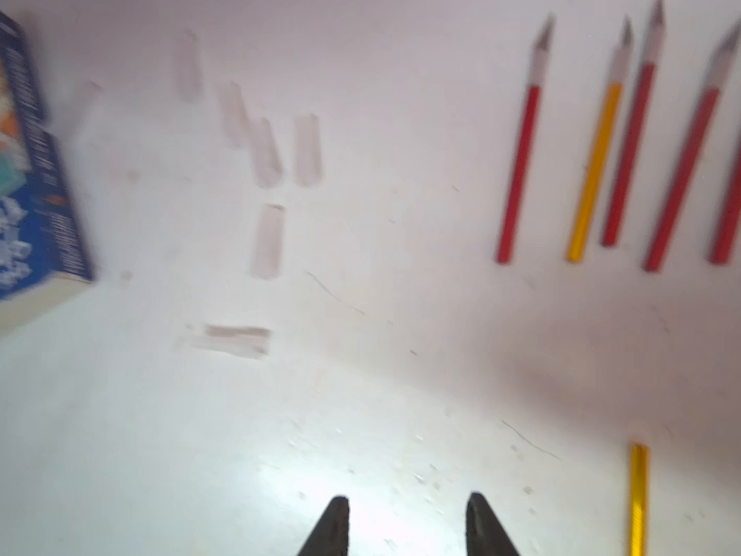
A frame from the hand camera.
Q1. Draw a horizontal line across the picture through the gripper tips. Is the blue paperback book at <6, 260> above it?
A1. yes

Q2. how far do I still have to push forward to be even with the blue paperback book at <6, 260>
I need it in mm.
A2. 134

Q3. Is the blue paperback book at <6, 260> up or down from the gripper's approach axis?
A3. up

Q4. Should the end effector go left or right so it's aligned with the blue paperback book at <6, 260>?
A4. left

